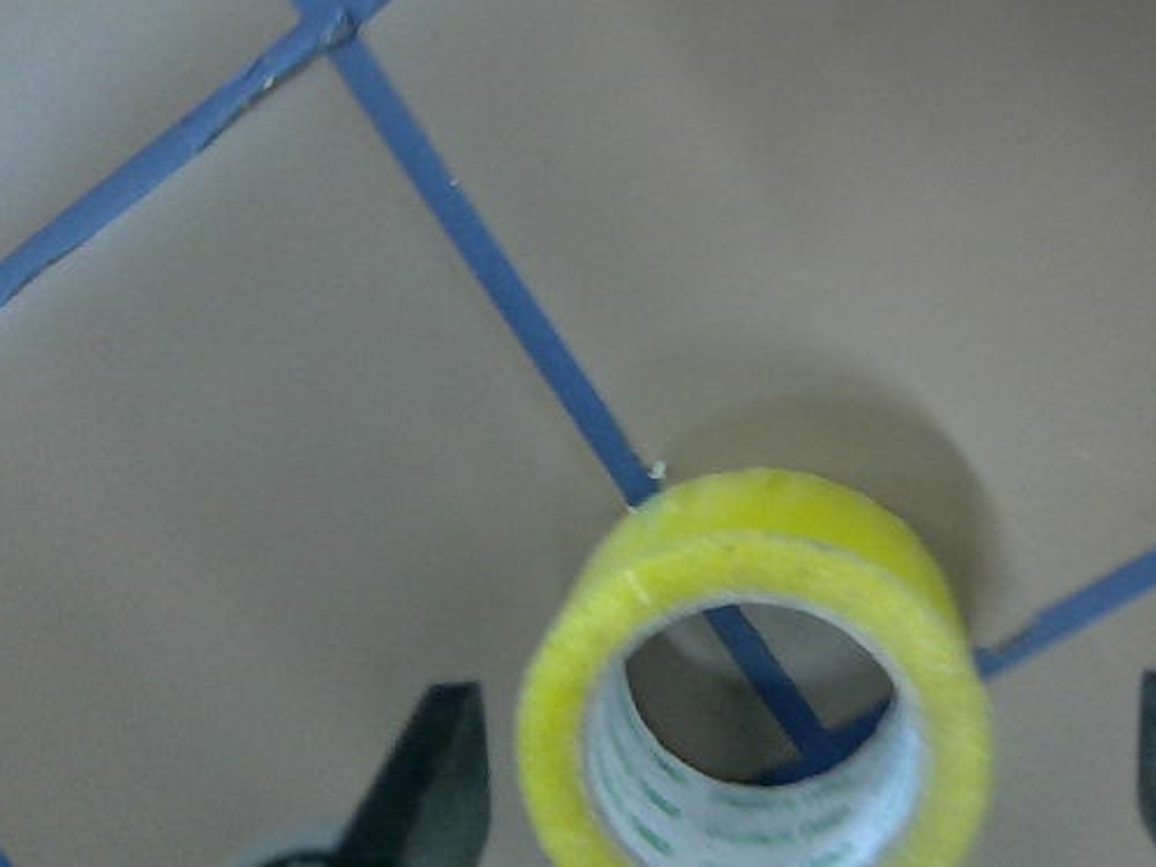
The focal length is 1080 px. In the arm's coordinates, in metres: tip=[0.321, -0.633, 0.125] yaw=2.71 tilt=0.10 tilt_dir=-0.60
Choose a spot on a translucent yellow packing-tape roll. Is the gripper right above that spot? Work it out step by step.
Translucent yellow packing-tape roll: pixel (764, 537)
Where the gripper would land: (816, 526)
Error right in the image: about -0.011 m
Error up in the image: about 0.000 m
Image right, in the arm's axes = (cos(yaw), sin(yaw)) = (cos(2.71), sin(2.71)) = (-0.908, 0.418)
Image up, in the arm's axes = (-sin(yaw), cos(yaw)) = (-0.418, -0.908)
Move = error right * image right + error up * image up = -0.011 * (-0.908, 0.418) + 0.000 * (-0.418, -0.908) = (0.010, -0.005) m
New position = tip + move = (0.321, -0.633) + (0.010, -0.005) = (0.331, -0.638) m
Distance to move = sqrt(0.010^2 + (-0.005)^2) = 0.011 m
Lined up (within 0.02 m)? 0.011 < 0.02, so yes
